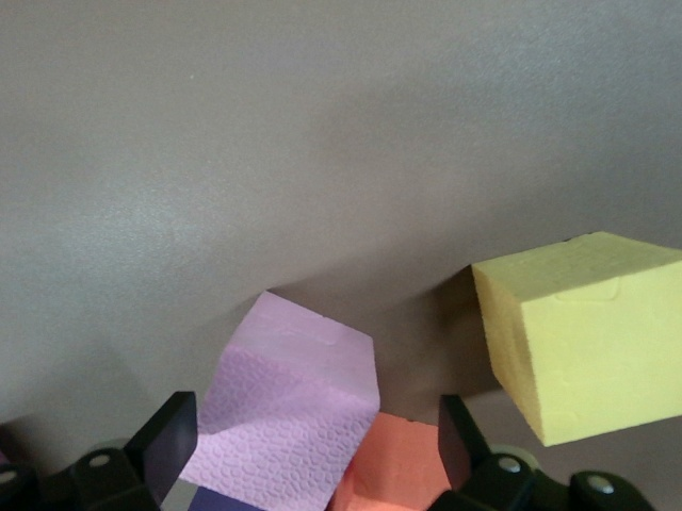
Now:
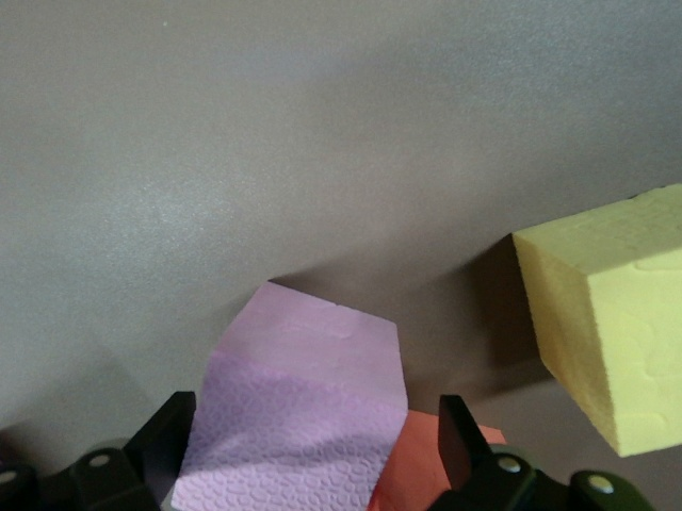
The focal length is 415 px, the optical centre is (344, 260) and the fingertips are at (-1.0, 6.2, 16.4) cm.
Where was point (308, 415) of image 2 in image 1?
[299, 404]
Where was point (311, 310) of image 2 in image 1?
[303, 319]
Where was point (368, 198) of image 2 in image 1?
[354, 228]
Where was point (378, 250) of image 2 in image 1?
[360, 273]
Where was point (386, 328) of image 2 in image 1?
[363, 340]
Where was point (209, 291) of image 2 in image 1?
[212, 301]
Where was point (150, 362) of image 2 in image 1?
[153, 364]
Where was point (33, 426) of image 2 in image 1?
[37, 419]
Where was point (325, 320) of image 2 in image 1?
[315, 329]
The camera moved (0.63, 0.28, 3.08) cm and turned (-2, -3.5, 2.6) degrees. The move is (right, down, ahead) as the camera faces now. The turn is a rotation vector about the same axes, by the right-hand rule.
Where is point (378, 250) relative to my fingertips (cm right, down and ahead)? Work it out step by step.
Same point in image 1: (360, 273)
Lens distortion: small
Without the rotation = (360, 273) rotated by (2, 3.5, -2.6) degrees = (386, 257)
Parallax in x = 386 − 378 = 8 px, too small to triangulate
Depth ≈ 17.0 cm
Right of the camera = (x − centre x) × depth ÷ focal length = (378 − 344) × 17.0 ÷ 415 = 1.4 cm
Down from the camera = (y − centre y) × depth ÷ focal length = (250 − 260) × 17.0 ÷ 415 = -0.4 cm
From the fingertips = (right, down, depth) − fingertips = (1.4, -0.4, 17.0) − (-1.0, 6.2, 16.4) = (2.4, -6.6, 0.6) cm
Between the fingers? no
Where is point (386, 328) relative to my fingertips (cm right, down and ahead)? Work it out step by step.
Same point in image 1: (363, 340)
Lens distortion: small
Without the rotation = (363, 340) rotated by (2, 3.5, -2.6) degrees = (392, 324)
Parallax in x = 392 − 386 = 6 px, too small to triangulate
Depth ≈ 16.9 cm
Right of the camera = (x − centre x) × depth ÷ focal length = (386 − 344) × 16.9 ÷ 415 = 1.7 cm
Down from the camera = (y − centre y) × depth ÷ focal length = (328 − 260) × 16.9 ÷ 415 = 2.8 cm
From the fingertips = (right, down, depth) − fingertips = (1.7, 2.8, 16.9) − (-1.0, 6.2, 16.4) = (2.7, -3.4, 0.5) cm
Between the fingers? no
